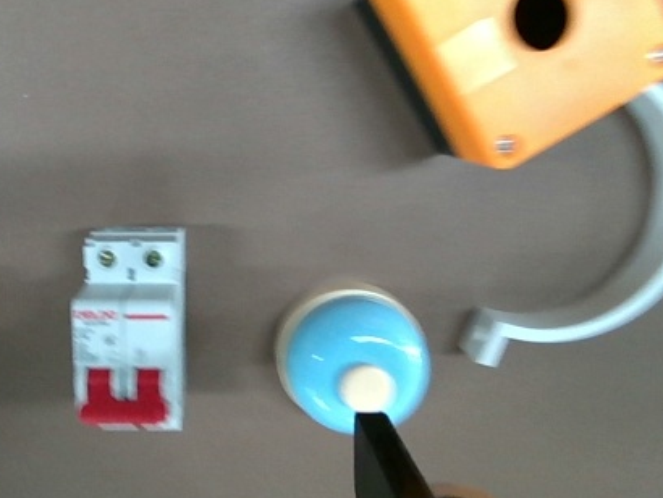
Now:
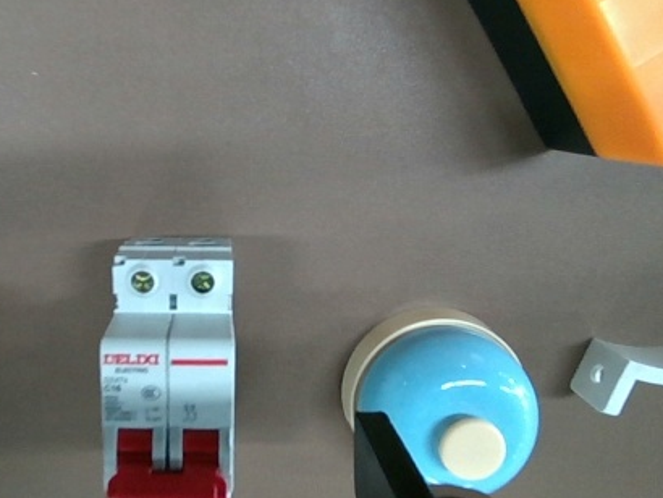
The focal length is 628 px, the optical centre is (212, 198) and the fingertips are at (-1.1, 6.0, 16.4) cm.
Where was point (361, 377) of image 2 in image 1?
[290, 338]
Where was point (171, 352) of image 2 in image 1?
[126, 310]
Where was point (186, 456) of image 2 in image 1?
[138, 389]
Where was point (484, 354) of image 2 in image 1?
[384, 318]
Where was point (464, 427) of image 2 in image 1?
[362, 372]
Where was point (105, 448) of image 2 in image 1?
[77, 382]
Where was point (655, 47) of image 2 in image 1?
[480, 80]
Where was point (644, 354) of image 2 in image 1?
[519, 318]
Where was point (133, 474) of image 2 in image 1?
[98, 401]
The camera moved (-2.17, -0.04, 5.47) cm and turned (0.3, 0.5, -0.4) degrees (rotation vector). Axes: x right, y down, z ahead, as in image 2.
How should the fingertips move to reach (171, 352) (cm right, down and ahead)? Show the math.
Match in image 1: (126, 310)
Lens distortion: small
Corrected for the turn = (126, 310) rotated by (-0.3, -0.5, 0.4) degrees = (120, 313)
Disparity in x = 120 - 171 = -51 px
Pixels from centre = 120 - 212 = -92 px
Depth = (focal length · move right - pixels from centre · move ahead) / disparity = (628 · (-2.17) - (-92) · 5.47) / (-51) = (-1362.76 - (-503.24)) / (-51) = -859.52 / (-51) = 16.9 cm
Right of the camera = (x - centre x) · depth / focal length = (171 - 212) · 16.9 / 628 = -1.1 cm
Down from the camera = (y - centre y) · depth / focal length = (352 - 198) · 16.9 / 628 = 4.1 cm
Offset = (right, down, depth) - fingertips = (-1.1, 4.1, 16.9) - (-1.1, 6.0, 16.4) = (0.0, -1.9, 0.5) cm
If I closed now, would that point be between the fingertips? maybe
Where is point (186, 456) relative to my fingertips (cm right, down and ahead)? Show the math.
Match in image 1: (138, 389)
Lens distortion: small
Corrected for the turn = (138, 389) rotated by (-0.3, -0.5, 0.4) degrees = (131, 392)
Disparity in y = 392 - 456 = -64 px
Pixels from centre = 392 - 198 = 194 px
Depth = (focal length · move down - pixels from centre · move ahead) / disparity = (628 · (-0.04) - 194 · 5.47) / (-64) = (-25.12 - 1061.18) / (-64) = -1086.3 / (-64) = 17.0 cm
Right of the camera = (x - centre x) · depth / focal length = (186 - 212) · 17.0 / 628 = -0.7 cm
Down from the camera = (y - centre y) · depth / focal length = (456 - 198) · 17.0 / 628 = 7.0 cm
Offset = (right, down, depth) - fingertips = (-0.7, 7.0, 17.0) - (-1.1, 6.0, 16.4) = (0.4, 1.0, 0.6) cm
If I closed now, would that point be between the fingertips? maybe
